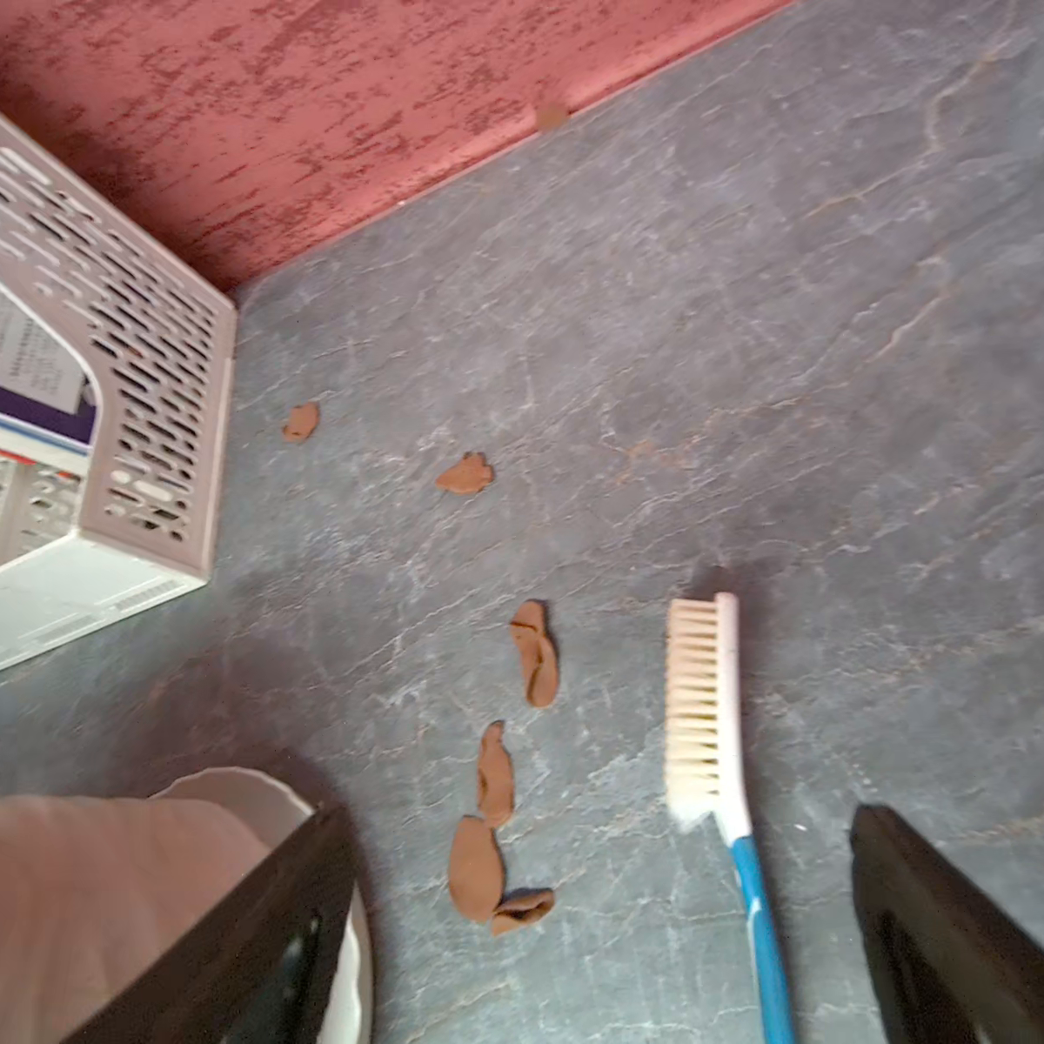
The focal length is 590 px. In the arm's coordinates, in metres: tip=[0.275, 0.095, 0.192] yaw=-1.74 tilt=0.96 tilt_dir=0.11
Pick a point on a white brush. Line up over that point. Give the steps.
White brush: at (703, 625)
Spot straight below the gripper: (741, 828)
Error right in the image ≈ -0.009 m
Error up in the image ≈ 0.075 m
Image right, in the arm's axes = (cos(yaw), sin(yaw)) = (cos(-1.74), sin(-1.74)) = (-0.168, -0.986)
Image up, in the arm's axes = (-sin(yaw), cos(yaw)) = (0.986, -0.168)
Move = error right × image right + error up × image up = -0.009 × (-0.168, -0.986) + 0.075 × (0.986, -0.168) = (0.075, -0.004) m
New position = tip + move = (0.275, 0.095) + (0.075, -0.004) = (0.350, 0.091) m
Length of the move = √(0.075² + (-0.004)²) = 0.075 m
Already lined up (within 0.02 m)? 0.075 ≥ 0.02, so no
